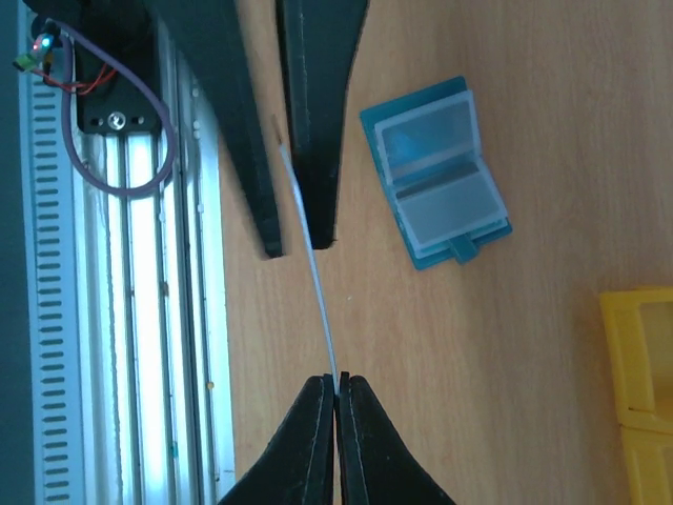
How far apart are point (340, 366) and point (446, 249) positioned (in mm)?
146

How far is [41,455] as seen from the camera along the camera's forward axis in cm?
35.0

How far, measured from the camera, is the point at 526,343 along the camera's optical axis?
0.395 metres

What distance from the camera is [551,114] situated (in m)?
0.410

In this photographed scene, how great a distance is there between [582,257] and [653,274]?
3.07 inches

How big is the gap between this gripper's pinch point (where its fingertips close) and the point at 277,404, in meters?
0.301

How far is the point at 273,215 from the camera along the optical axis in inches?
3.34

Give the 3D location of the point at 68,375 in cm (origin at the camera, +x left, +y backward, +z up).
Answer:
(23.0, -35.6, -10.9)

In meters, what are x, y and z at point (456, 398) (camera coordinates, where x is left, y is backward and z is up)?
(-0.116, -0.387, -0.140)

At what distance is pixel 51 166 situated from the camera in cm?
36.4

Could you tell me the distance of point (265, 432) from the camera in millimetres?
370

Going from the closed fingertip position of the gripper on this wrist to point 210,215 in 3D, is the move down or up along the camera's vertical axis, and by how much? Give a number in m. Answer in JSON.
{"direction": "up", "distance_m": 0.065}

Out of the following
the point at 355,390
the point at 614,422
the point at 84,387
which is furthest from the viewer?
the point at 614,422

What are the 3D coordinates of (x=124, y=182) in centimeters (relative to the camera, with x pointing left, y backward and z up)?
(18.9, -37.1, 6.0)

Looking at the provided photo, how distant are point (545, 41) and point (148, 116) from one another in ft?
1.289

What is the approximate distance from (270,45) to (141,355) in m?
0.308

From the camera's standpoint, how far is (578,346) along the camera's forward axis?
0.400 m

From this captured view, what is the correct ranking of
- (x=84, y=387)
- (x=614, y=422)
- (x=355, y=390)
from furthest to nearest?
(x=614, y=422), (x=84, y=387), (x=355, y=390)

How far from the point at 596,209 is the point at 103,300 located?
0.475m

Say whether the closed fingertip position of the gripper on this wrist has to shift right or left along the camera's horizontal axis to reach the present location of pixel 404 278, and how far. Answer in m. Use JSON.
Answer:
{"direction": "right", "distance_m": 0.066}

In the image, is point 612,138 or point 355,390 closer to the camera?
point 355,390

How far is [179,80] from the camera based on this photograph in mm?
380

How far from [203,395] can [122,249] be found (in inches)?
5.85

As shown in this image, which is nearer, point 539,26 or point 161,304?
point 161,304

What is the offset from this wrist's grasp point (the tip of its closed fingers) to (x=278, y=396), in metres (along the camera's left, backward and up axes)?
(0.051, -0.278, -0.098)

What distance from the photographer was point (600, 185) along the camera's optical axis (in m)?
0.411

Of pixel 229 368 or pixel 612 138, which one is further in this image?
pixel 612 138
